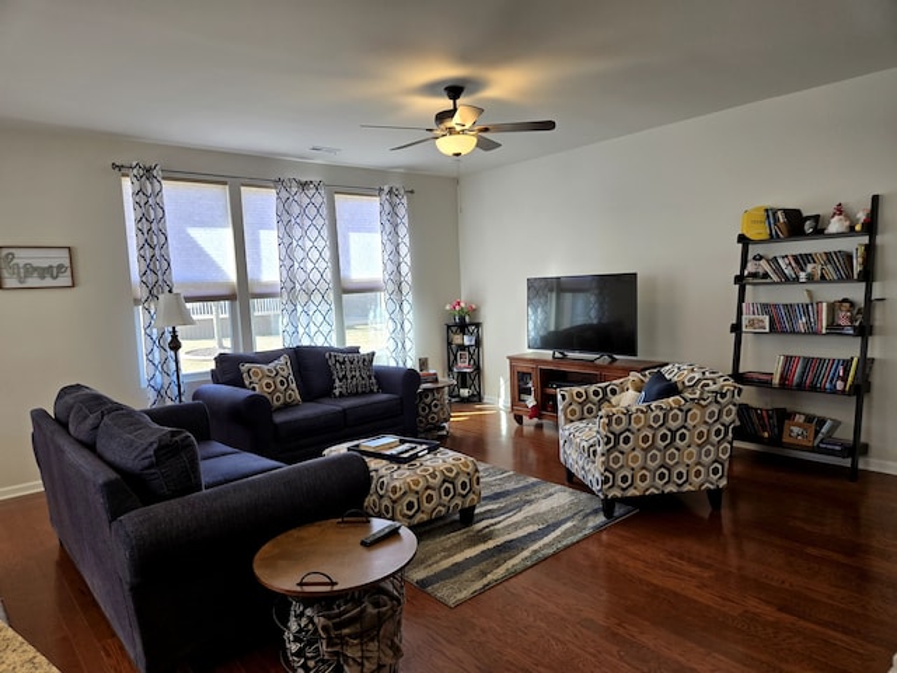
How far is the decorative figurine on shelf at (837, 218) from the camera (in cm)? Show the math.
Edges: (838, 202), (838, 233)
Real size across the view: about 21.1 cm
Size in the image = 233 - 202 = 31 px
Focal length: about 570 px
Depth = focal length * real size / size in the image = 570 * 21.1 / 31 = 388.0 cm
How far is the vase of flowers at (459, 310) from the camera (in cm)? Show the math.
Edges: (445, 308), (477, 308)
Real size across the view: about 37.6 cm
Size in the image = 477 - 445 = 32 px
Depth = focal length * real size / size in the image = 570 * 37.6 / 32 = 669.8 cm
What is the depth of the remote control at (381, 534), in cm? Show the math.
Edges: (361, 546), (401, 523)
Real size across the view: about 17.1 cm
Size in the image = sqrt((401 - 361)^2 + (546 - 523)^2) = 46 px
Depth = focal length * real size / size in the image = 570 * 17.1 / 46 = 211.9 cm
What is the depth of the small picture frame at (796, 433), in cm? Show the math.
Edges: (782, 431), (815, 435)
Real size across the view: about 23.6 cm
Size in the image = sqrt((815 - 782)^2 + (435 - 431)^2) = 33 px
Depth = focal length * real size / size in the image = 570 * 23.6 / 33 = 407.6 cm
